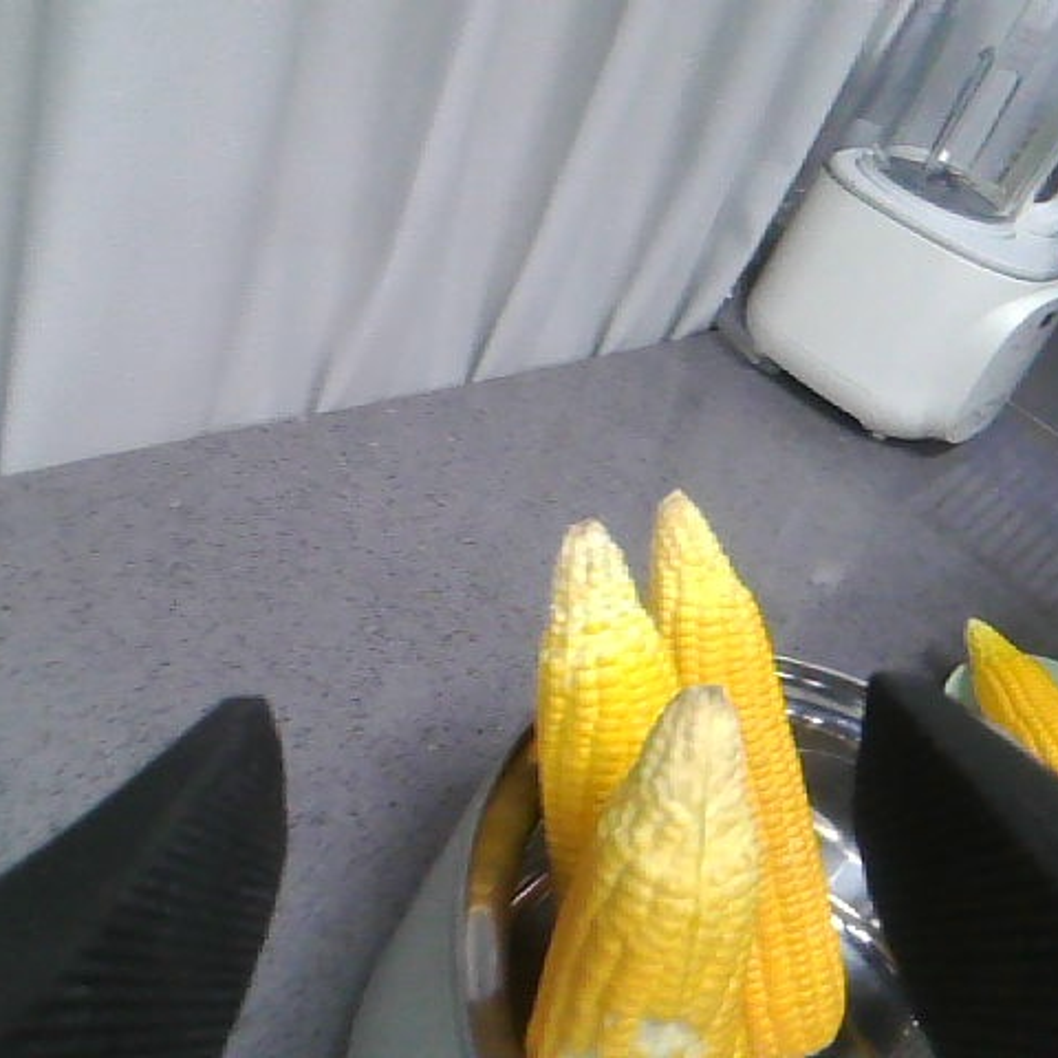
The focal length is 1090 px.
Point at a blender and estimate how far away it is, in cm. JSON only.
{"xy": [918, 281], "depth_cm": 79.5}
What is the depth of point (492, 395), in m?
0.741
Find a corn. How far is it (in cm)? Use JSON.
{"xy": [653, 926], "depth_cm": 23.8}
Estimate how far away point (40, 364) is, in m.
0.502
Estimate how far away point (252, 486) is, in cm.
58.3
